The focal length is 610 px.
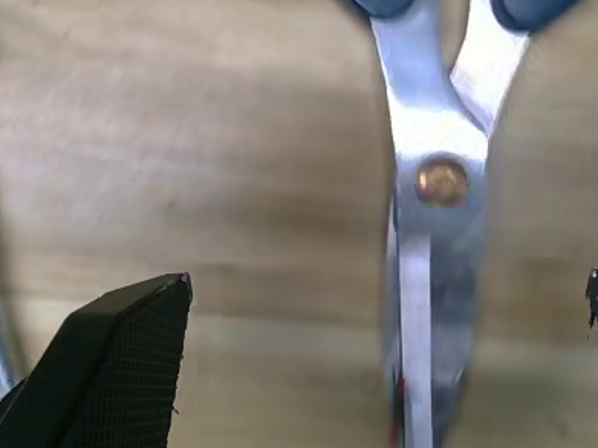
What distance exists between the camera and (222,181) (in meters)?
0.126

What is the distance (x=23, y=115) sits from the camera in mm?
126

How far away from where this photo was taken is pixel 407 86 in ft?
0.375

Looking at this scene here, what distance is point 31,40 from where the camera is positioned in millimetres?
123

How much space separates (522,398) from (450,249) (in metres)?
0.038

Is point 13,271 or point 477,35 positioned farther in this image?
point 13,271

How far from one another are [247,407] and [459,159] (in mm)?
72

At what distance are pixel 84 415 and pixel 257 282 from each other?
0.219ft

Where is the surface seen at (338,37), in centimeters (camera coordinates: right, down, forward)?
(0.8, -3.6, 11.8)

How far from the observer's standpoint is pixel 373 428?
136 mm

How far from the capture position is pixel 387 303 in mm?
127

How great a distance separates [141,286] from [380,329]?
5.6 centimetres

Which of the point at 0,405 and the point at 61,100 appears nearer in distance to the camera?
the point at 0,405

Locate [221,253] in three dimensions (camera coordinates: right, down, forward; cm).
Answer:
(-1.6, 0.6, 13.0)

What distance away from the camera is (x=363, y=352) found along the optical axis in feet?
0.433

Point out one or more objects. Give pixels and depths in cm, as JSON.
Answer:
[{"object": "scissors", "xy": [445, 170], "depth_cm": 11.6}]

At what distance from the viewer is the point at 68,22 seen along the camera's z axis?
0.401 ft
